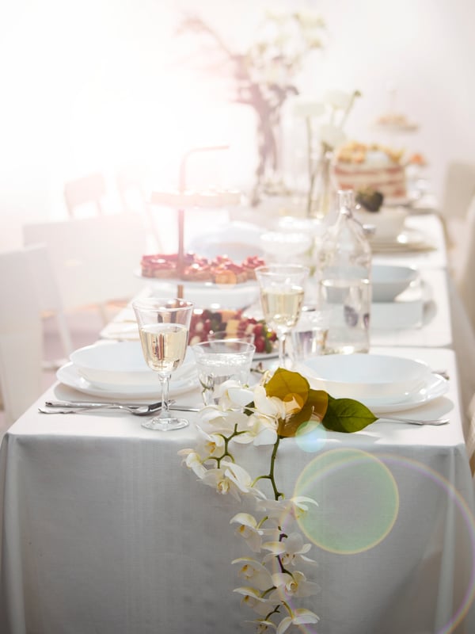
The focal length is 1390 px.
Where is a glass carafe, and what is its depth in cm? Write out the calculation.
Pixel: (345, 280)
Edges: (343, 191), (348, 353)
Apparent span = sqrt((348 - 343)^2 + (353 - 191)^2) = 162 px
True span ≈ 30.2 cm
Depth = focal length * true span / apparent span = 1390 * 30.2 / 162 = 259.1 cm
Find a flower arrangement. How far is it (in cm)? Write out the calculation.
Pixel: (233, 479)
Edges: (267, 375), (271, 627)
Apparent span = sqrt((271 - 267)^2 + (627 - 375)^2) = 252 px
True span ≈ 35.4 cm
Depth = focal length * true span / apparent span = 1390 * 35.4 / 252 = 195.3 cm
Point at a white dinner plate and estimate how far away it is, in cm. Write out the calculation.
Pixel: (123, 390)
Edges: (58, 379), (195, 387)
Apparent span = sqrt((195 - 58)^2 + (387 - 379)^2) = 137 px
True span ≈ 22.2 cm
Depth = focal length * true span / apparent span = 1390 * 22.2 / 137 = 225.2 cm
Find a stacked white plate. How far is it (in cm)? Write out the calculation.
Pixel: (374, 380)
Edges: (297, 368), (446, 389)
Apparent span = sqrt((446 - 297)^2 + (389 - 368)^2) = 150 px
True span ≈ 24.0 cm
Depth = focal length * true span / apparent span = 1390 * 24.0 / 150 = 222.4 cm
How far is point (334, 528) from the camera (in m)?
2.045
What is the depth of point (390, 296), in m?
2.982
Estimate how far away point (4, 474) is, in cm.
208.7
